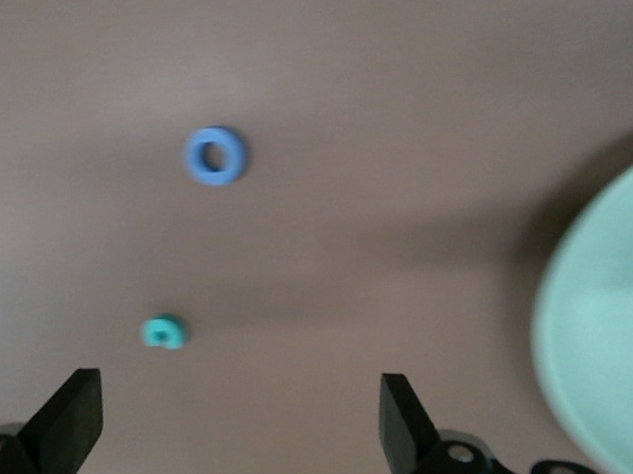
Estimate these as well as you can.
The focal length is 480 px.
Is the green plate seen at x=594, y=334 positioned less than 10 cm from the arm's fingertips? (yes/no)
no
